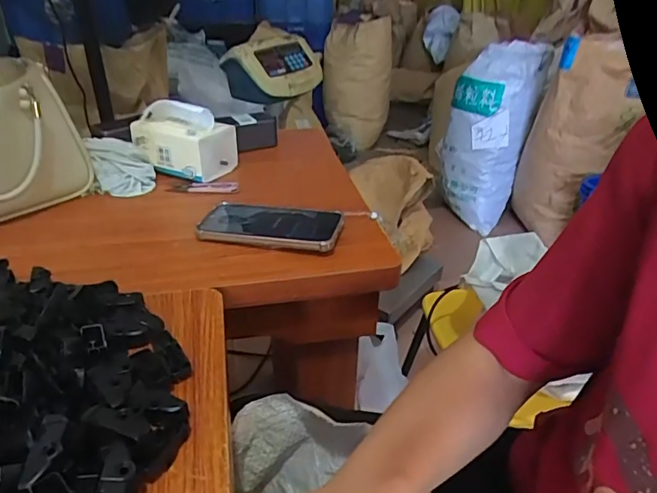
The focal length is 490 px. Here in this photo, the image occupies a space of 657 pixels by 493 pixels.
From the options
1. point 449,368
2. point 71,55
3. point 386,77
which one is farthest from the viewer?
point 386,77

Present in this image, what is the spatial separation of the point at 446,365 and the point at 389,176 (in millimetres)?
1053

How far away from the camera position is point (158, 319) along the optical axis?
1.456ft

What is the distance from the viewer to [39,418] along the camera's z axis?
0.993 feet

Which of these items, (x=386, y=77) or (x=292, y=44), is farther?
(x=386, y=77)

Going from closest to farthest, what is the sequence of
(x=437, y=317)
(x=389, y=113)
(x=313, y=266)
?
1. (x=313, y=266)
2. (x=437, y=317)
3. (x=389, y=113)

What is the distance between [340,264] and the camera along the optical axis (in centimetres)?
54.9

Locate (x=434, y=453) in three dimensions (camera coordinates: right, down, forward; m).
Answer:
(0.064, 0.125, 0.297)

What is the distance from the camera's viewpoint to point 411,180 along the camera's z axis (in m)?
1.310

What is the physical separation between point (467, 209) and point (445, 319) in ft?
2.867

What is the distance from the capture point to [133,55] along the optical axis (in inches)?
53.64

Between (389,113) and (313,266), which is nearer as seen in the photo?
(313,266)

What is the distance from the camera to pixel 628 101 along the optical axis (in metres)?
1.361

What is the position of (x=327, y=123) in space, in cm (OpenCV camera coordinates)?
(-0.5, -55.4, 222.9)

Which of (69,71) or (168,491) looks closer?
(168,491)

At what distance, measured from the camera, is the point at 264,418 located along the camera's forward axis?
44.8 centimetres

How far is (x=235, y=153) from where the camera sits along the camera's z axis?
29.82 inches

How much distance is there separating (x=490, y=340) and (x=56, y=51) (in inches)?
55.38

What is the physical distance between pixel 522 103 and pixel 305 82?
72.3 cm

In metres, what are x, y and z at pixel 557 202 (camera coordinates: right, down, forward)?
(0.711, -0.137, 1.535)

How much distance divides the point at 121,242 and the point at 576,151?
50.97 inches

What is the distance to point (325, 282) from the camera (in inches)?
21.22

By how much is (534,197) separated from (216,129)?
1.223m
